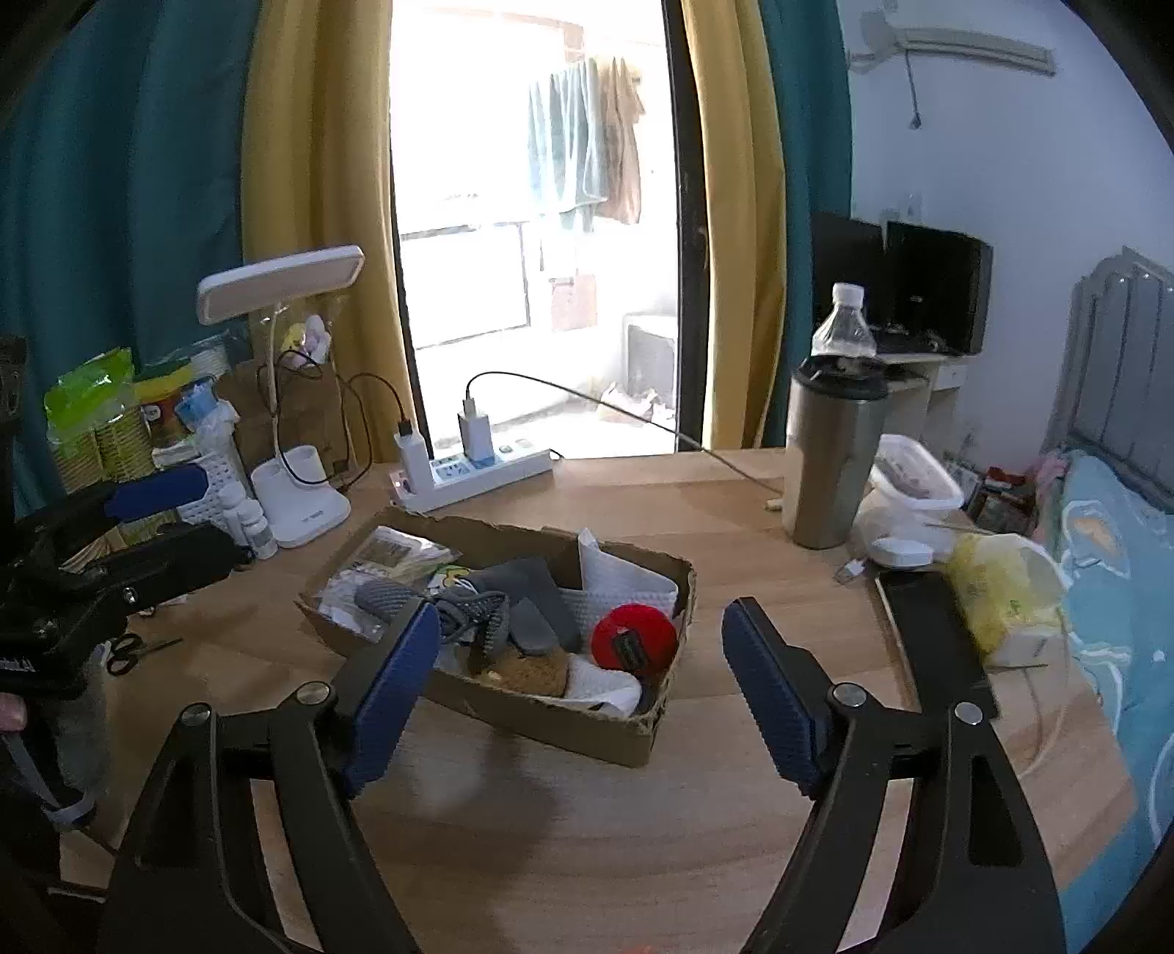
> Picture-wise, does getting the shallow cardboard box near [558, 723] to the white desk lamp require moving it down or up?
up
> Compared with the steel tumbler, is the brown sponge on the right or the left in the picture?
left
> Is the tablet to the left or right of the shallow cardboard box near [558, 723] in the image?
right
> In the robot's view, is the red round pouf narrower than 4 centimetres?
nope
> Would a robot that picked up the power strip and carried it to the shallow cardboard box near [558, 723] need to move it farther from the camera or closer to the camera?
closer
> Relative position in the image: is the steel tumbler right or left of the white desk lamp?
right
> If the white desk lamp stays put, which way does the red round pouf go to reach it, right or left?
left
